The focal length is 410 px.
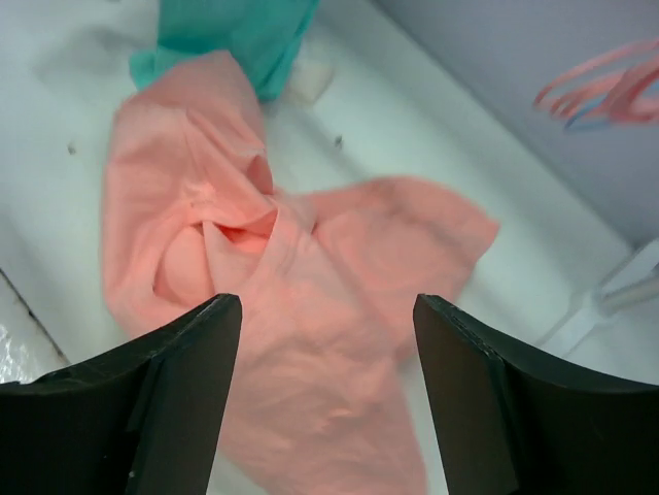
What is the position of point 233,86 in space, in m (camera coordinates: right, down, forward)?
(-0.102, -0.176, 0.445)

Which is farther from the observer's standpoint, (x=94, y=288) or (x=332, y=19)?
(x=332, y=19)

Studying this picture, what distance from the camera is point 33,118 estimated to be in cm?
52.1

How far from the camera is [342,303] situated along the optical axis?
1.405ft

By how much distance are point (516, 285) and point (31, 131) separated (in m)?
0.680

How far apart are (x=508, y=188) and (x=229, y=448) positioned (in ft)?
1.751

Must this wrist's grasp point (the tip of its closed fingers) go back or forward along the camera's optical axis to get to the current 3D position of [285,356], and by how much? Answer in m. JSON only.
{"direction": "forward", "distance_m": 0.257}

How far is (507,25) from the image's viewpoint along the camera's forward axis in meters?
0.608

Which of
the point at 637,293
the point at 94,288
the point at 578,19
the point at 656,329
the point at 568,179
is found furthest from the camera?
the point at 568,179

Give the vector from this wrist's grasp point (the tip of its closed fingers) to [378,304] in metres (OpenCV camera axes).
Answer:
(0.066, 0.053, 0.363)

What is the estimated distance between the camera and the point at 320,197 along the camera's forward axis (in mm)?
560

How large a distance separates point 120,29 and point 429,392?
687mm

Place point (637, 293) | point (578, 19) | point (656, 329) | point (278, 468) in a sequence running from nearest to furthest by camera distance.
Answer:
point (278, 468) → point (637, 293) → point (578, 19) → point (656, 329)

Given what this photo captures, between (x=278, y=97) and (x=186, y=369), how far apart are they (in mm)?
574

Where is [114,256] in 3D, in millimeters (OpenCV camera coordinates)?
(-213, 11, 407)

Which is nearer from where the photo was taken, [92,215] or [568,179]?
[92,215]

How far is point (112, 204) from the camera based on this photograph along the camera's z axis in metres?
0.405

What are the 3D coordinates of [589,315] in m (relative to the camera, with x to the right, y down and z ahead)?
(0.360, 0.094, 0.548)

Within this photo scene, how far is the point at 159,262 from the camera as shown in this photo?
1.362 feet

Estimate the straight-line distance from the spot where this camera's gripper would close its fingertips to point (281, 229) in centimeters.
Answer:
28.5

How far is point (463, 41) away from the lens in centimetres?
67.5

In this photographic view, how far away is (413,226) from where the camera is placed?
569mm

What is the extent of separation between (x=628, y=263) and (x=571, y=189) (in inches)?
5.58

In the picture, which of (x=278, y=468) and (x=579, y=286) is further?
(x=579, y=286)

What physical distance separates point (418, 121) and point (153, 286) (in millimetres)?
468

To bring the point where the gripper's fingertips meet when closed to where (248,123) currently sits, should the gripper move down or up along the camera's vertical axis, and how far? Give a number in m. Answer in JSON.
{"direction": "up", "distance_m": 0.152}

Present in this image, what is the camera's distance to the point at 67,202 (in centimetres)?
49.0
